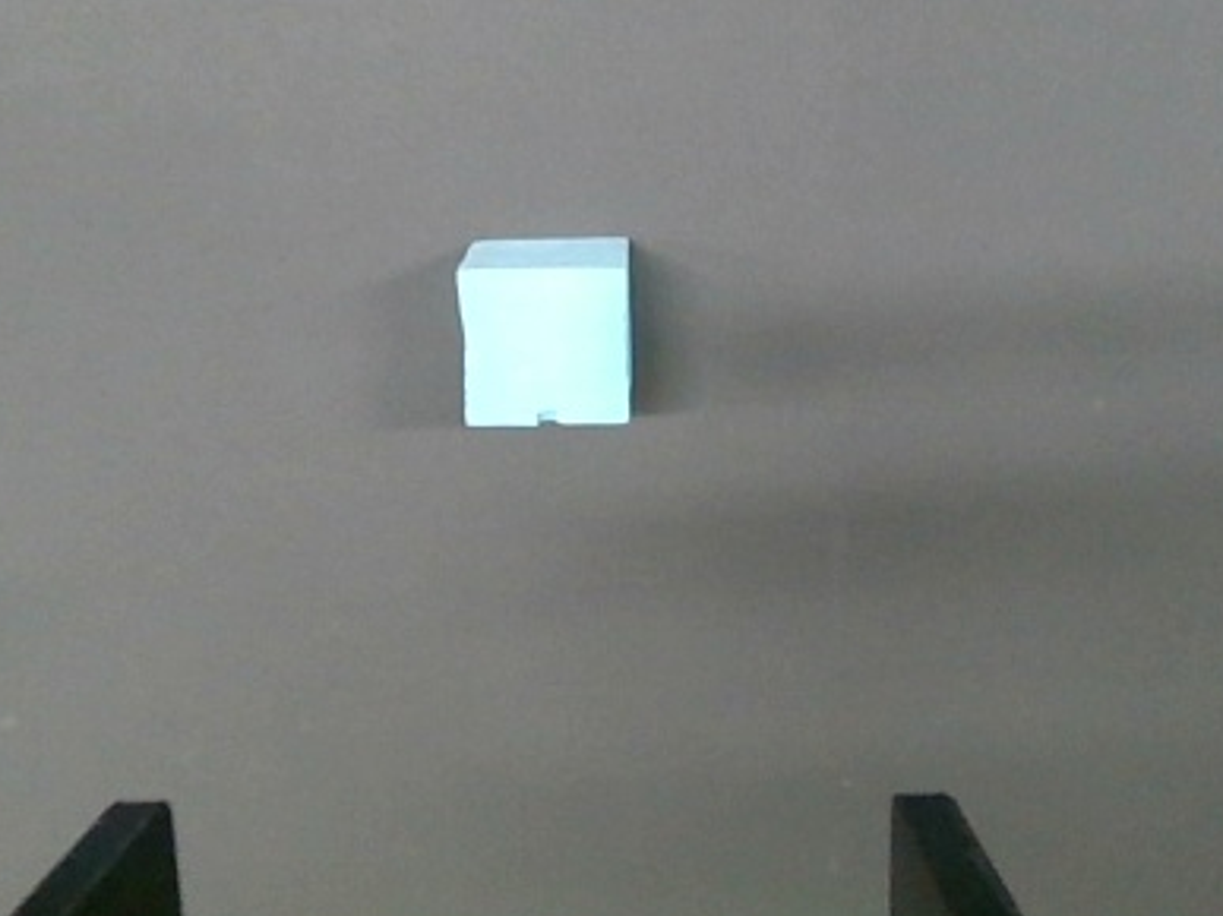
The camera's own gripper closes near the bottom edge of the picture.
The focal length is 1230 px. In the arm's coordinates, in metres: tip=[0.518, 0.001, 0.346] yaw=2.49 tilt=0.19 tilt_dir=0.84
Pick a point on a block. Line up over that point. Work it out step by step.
Block: pixel (548, 323)
Going straight down, the gripper lands at: (598, 368)
Gap right in the image ~ -0.018 m
Gap up in the image ~ 0.017 m
Image right, in the arm's axes = (cos(yaw), sin(yaw)) = (cos(2.49), sin(2.49)) = (-0.795, 0.606)
Image up, in the arm's axes = (-sin(yaw), cos(yaw)) = (-0.606, -0.795)
Move = gap right * image right + gap up * image up = -0.018 * (-0.795, 0.606) + 0.017 * (-0.606, -0.795) = (0.004, -0.024) m
Goal = tip + move = (0.518, 0.001) + (0.004, -0.024) = (0.522, -0.023) m
Length of the move = sqrt(0.004**2 + (-0.024)**2) = 0.024 m
Lined up before the move (within 0.02 m)? 0.024 >= 0.02, so no
